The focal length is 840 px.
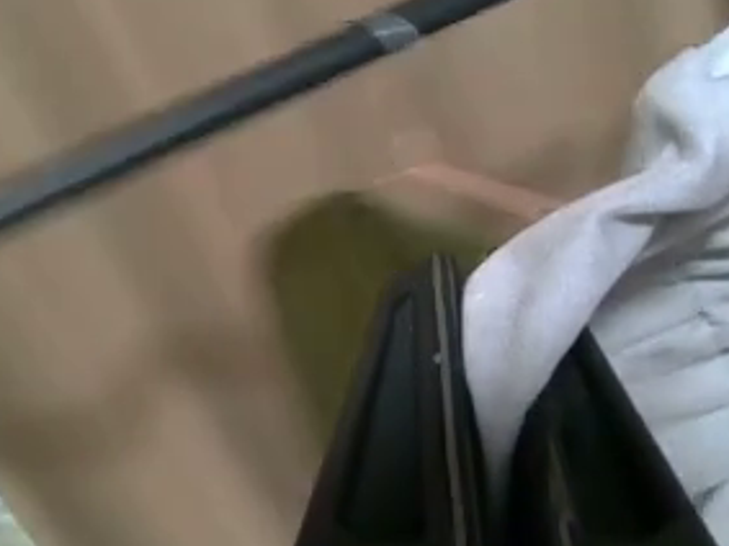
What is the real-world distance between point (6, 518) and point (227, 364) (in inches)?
7.56

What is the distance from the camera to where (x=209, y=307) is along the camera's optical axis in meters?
0.625

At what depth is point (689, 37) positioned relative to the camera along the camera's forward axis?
0.700 metres

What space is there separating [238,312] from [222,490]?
148 mm

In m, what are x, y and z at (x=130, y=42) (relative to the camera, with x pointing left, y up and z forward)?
(0.147, 0.145, 0.549)

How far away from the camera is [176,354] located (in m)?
0.621

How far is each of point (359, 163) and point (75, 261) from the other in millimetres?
212

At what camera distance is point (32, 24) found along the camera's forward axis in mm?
528

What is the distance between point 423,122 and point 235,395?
0.254 m

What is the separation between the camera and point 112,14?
1.772 feet

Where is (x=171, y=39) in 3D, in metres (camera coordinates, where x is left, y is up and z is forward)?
(0.122, 0.148, 0.552)

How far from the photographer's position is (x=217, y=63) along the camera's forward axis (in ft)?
1.852

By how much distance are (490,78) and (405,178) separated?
101 millimetres

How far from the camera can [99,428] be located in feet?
2.006

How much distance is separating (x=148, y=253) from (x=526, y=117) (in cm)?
31.1

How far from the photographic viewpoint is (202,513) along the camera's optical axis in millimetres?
662

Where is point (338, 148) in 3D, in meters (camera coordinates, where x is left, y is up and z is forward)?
(0.018, 0.091, 0.625)

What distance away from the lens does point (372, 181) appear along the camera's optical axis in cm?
64.4
